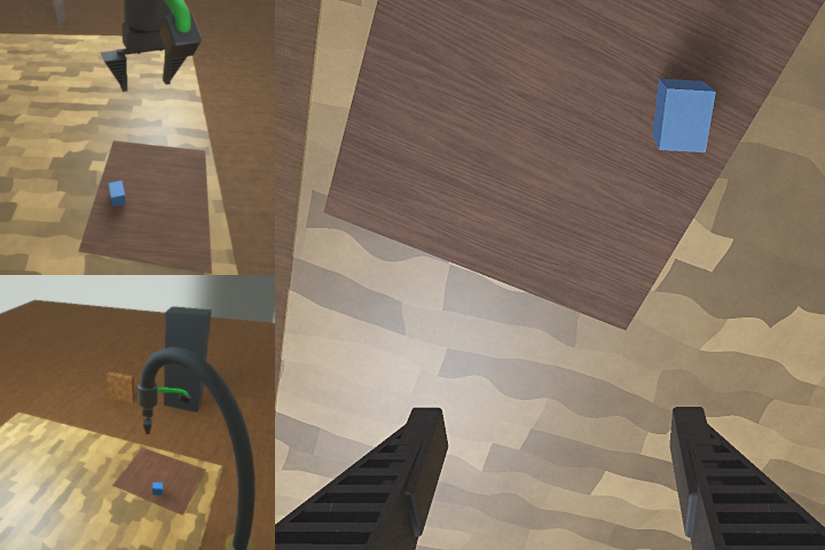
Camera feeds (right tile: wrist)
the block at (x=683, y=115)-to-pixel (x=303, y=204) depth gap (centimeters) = 8.8
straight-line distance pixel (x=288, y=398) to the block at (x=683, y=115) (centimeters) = 43.3
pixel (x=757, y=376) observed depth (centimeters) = 48.8
